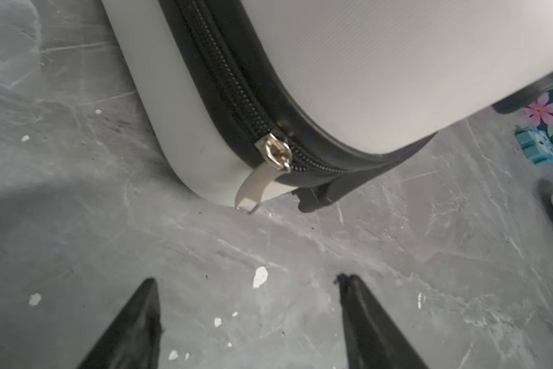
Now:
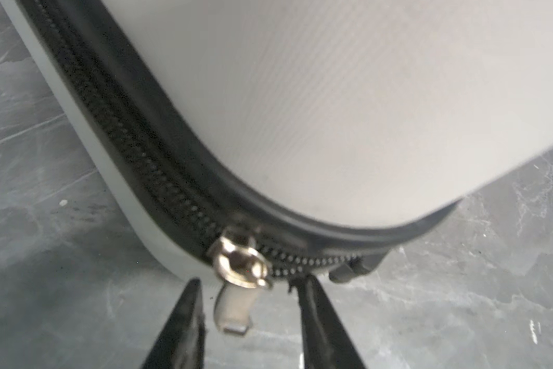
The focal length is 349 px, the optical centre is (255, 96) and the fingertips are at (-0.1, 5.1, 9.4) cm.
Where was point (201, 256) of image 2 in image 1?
[248, 146]
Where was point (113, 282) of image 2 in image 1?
[129, 181]
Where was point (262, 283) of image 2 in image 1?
[287, 166]
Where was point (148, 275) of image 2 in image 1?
[156, 183]
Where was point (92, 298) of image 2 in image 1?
[113, 188]
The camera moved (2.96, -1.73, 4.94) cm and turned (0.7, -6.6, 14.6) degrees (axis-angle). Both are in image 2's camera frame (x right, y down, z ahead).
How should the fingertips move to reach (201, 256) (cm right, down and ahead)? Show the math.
Match in image 1: (248, 146)
Lens distortion: small
Without the rotation = (248, 146) rotated by (-0.7, 6.6, -14.6) degrees = (301, 146)
Parallax in y = 146 - 256 = -110 px
Pixels from centre = 146 - 96 = 50 px
Depth = (focal length * move down - pixels from centre * move ahead) / parallax = (349 * (-1.73) - 50 * 4.94) / (-110) = (-603.77 - 247) / (-110) = -850.77 / (-110) = 7.7 cm
Right of the camera ~ -1.2 cm
Down from the camera ~ 3.3 cm
From the fingertips = (right, down, depth) - fingertips = (-1.2, 3.3, 7.7) - (-0.1, 5.1, 9.4) = (-1.1, -1.8, -1.7) cm
Would closing now pinch that exact spot? no
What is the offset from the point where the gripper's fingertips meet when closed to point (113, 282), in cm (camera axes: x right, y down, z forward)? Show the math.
Match in image 1: (129, 181)
Lens distortion: small
Without the rotation = (129, 181) rotated by (-0.7, 6.6, -14.6) degrees = (197, 206)
Parallax in x = 197 - 113 = 84 px
Pixels from centre = 197 - 255 = -58 px
Depth = (focal length * move right - pixels from centre * move ahead) / parallax = (349 * 2.96 - (-58) * 4.94) / 84 = (1033.04 - (-286.52)) / 84 = 1319.56 / 84 = 15.7 cm
Right of the camera ~ -6.4 cm
Down from the camera ~ 7.9 cm
From the fingertips = (right, down, depth) - fingertips = (-6.4, 7.9, 15.7) - (-0.1, 5.1, 9.4) = (-6.3, 2.8, 6.3) cm
Would closing now pinch that exact spot? no
